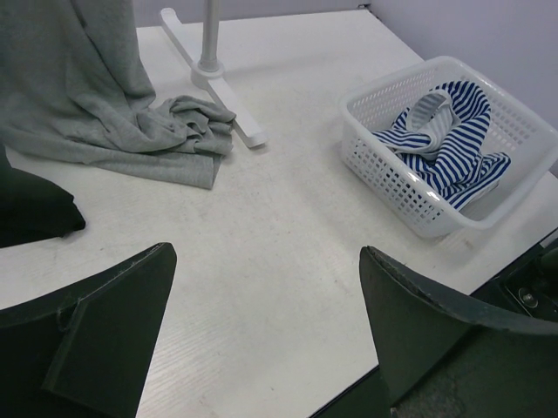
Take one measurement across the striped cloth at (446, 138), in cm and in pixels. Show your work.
Physical size ≈ 17.8 cm
Edge pixels: (419, 100), (486, 192)
Size in the image = √((486 − 419)² + (192 − 100)²) = 114 px
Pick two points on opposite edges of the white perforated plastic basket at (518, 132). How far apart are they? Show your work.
Physical size ≈ 27.1 cm
Edge pixels: (382, 78), (512, 208)
Size in the image = √((512 − 382)² + (208 − 78)²) = 184 px
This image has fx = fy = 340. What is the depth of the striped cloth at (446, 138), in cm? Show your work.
Distance from the camera = focal length × physical size ÷ size in the image = 340 × 17.8 ÷ 114 = 53.1 cm
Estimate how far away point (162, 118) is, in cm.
46.0
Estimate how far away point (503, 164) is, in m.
0.529
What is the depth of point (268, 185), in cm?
50.5
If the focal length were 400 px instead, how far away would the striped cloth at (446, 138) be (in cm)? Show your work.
Distance from the camera = focal length × physical size ÷ size in the image = 400 × 17.8 ÷ 114 = 62.5 cm
